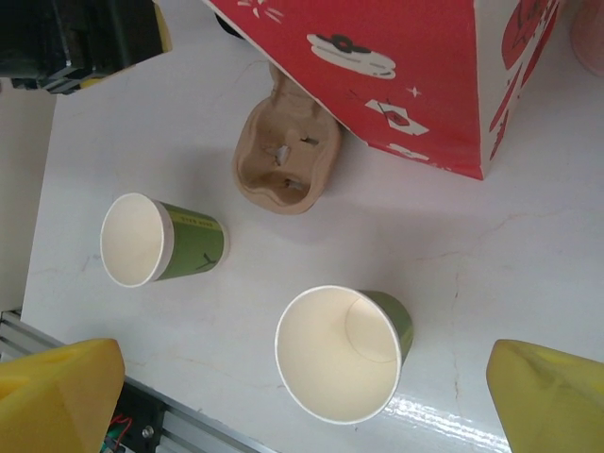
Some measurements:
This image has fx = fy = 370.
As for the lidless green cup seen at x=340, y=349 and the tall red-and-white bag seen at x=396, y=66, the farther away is the lidless green cup.
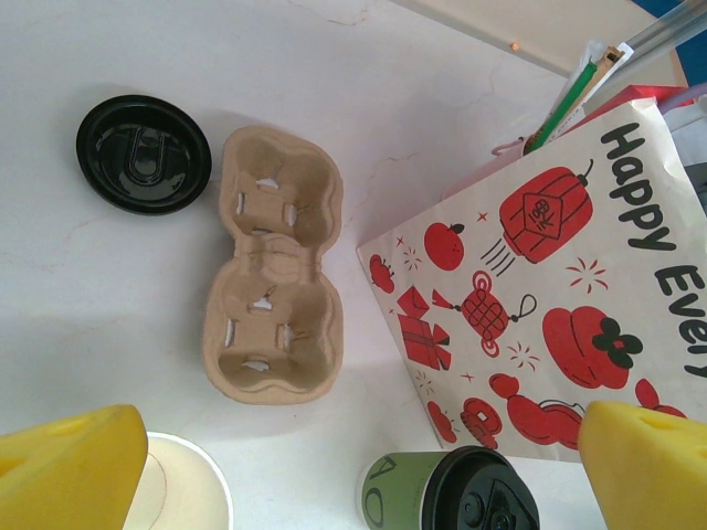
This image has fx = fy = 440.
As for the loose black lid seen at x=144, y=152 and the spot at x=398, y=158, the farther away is the spot at x=398, y=158.
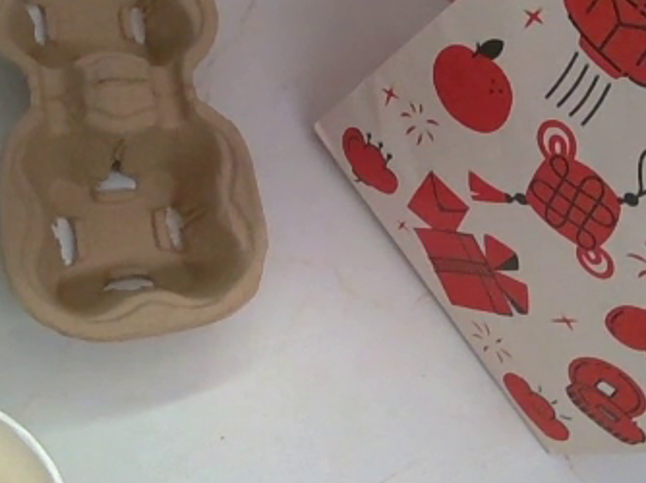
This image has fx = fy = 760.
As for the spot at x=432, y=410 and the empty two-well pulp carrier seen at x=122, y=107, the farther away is the spot at x=432, y=410.
